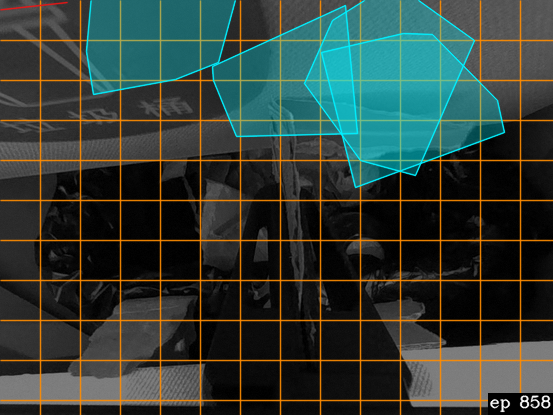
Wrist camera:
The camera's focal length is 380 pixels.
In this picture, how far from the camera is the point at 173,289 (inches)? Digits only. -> 9.1
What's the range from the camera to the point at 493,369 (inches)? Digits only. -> 4.4
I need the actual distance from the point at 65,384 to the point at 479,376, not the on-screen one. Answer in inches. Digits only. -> 5.2
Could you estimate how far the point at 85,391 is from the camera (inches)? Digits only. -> 4.7
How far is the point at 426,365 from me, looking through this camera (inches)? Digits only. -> 4.6
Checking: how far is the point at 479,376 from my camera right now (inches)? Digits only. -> 4.4
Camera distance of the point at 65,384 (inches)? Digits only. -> 4.8
